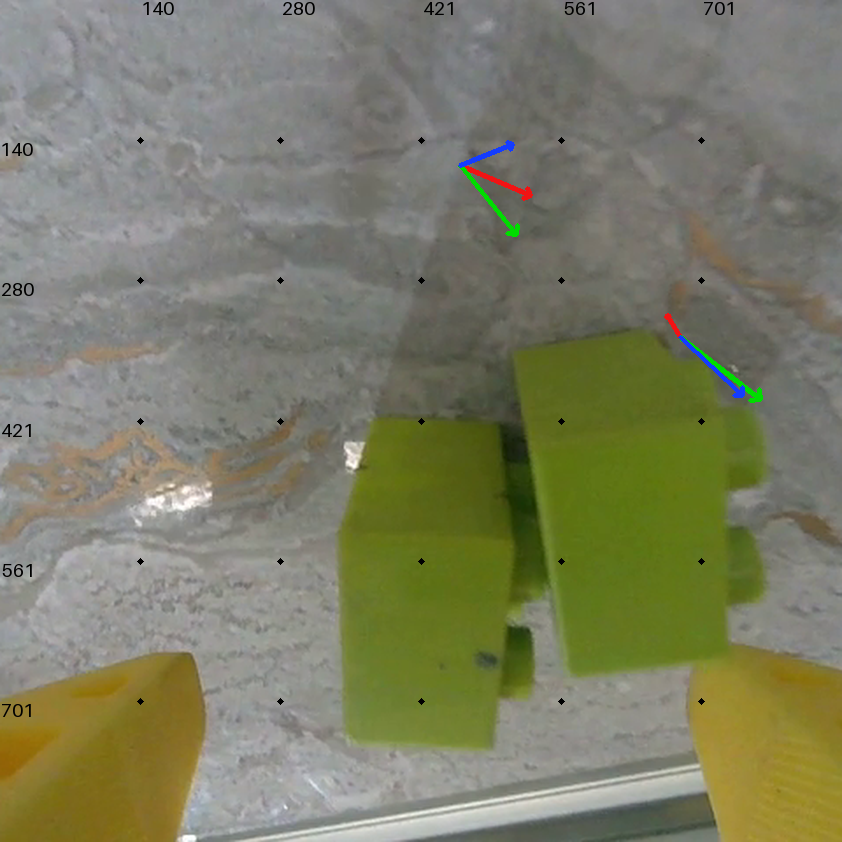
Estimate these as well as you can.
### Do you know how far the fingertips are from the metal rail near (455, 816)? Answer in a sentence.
From the fingertips, the distance to the metal rail near (455, 816) comes to 2.3in.

